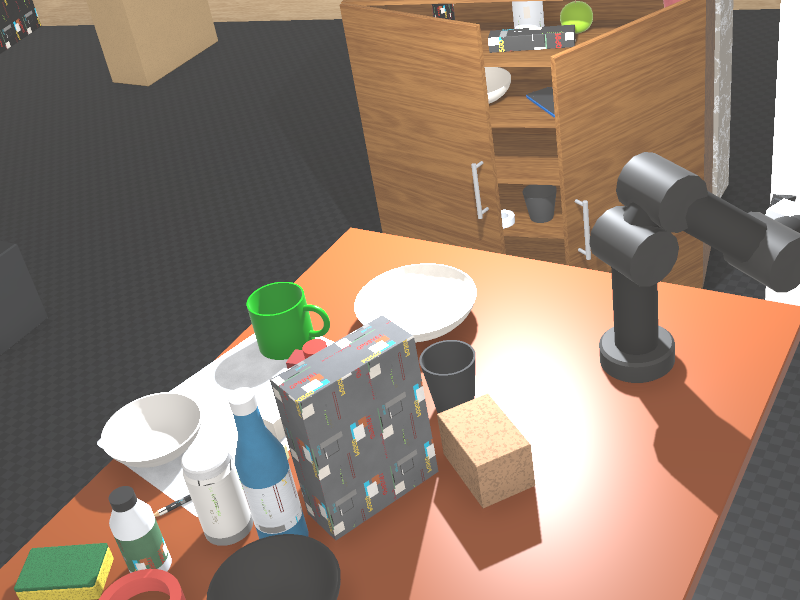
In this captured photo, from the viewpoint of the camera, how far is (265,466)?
1.217m

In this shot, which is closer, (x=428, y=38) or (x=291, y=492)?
(x=291, y=492)

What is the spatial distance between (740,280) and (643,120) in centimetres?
65.7

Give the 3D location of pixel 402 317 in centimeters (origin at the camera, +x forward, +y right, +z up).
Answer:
(165.7, 0.4, -2.7)

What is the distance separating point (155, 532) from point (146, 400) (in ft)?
0.972

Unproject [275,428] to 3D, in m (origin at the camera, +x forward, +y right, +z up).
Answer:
(1.457, -0.170, -0.176)

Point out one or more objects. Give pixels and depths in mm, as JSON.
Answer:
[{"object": "mug", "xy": [285, 325], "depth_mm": 1587}, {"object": "bottle", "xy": [264, 471], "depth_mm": 1218}]

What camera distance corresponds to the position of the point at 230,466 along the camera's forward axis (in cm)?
127.6

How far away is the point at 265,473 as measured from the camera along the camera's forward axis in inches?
48.00

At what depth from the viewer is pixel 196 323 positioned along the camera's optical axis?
116.76 inches

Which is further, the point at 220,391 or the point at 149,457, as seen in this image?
the point at 220,391

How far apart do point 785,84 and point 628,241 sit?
107.7cm

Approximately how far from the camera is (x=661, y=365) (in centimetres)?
144.0

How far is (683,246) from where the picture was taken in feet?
8.417

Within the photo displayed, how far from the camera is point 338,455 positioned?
1.247 metres

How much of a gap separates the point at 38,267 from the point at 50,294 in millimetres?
190

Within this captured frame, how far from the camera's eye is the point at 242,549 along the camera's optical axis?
1.246 meters

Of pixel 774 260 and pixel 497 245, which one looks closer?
pixel 774 260
